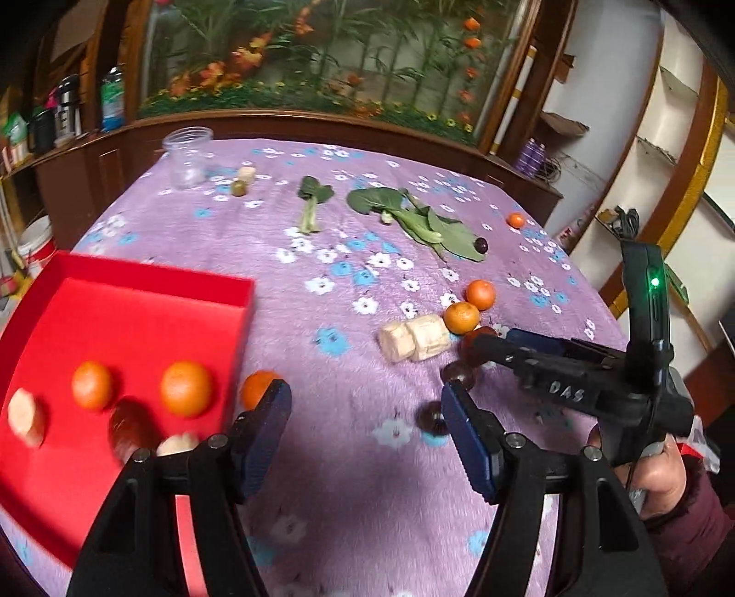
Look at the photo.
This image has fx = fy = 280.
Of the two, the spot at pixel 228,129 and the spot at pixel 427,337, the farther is the spot at pixel 228,129.
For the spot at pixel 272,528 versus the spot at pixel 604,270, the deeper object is the spot at pixel 604,270.
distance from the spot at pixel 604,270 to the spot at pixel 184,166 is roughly 66 inches
